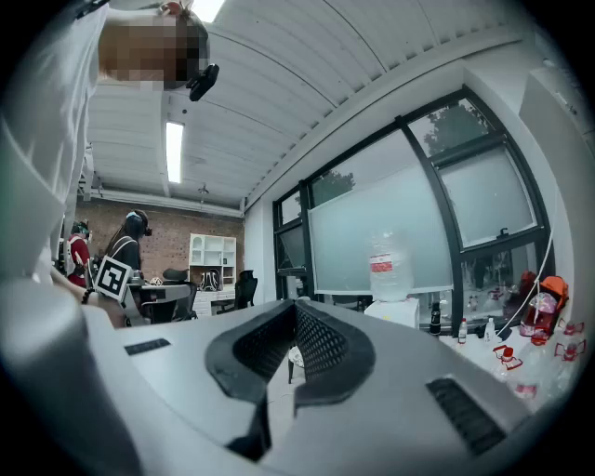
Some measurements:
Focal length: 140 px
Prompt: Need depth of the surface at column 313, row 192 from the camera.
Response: Approximately 222.8 cm.

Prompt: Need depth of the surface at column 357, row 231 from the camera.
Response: Approximately 155.1 cm.

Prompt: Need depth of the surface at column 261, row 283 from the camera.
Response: Approximately 251.2 cm.

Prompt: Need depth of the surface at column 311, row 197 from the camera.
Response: Approximately 225.0 cm.

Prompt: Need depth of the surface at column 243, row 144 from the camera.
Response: Approximately 177.7 cm.

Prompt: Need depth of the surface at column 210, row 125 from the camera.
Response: Approximately 135.0 cm.

